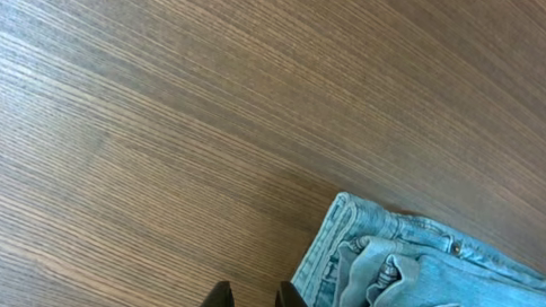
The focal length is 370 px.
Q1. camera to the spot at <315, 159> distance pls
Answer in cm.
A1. 27.6 centimeters.

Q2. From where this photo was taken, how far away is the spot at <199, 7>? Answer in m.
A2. 0.245 meters.

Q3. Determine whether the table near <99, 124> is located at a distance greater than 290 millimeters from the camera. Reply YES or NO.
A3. NO.

